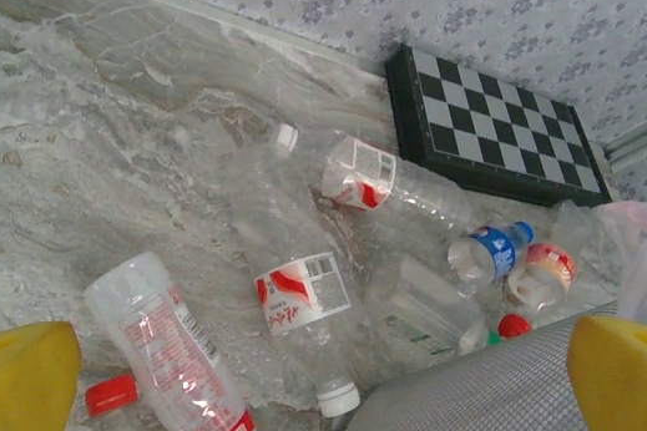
After turning the printed photo 360 degrees, which side of the red-and-white barcoded label at (303, 292) is the white-capped bottle at (187, 385) on, left or right?
A. right
B. left
B
Suppose two grippers wait at opposite side edges of the image. Which one, right or left, has the shorter reach to the white-capped bottle at (187, 385)?
A. left
B. right
A
Is pulling the red-and-white barcoded label at (303, 292) to the right in the photo a way to move it away from the blue-capped bottle at (486, 254)?
A. yes
B. no
B
If this photo were printed mirror-reversed across a two-page spread, which page would the blue-capped bottle at (486, 254) be on, left or right?
A. left
B. right
A
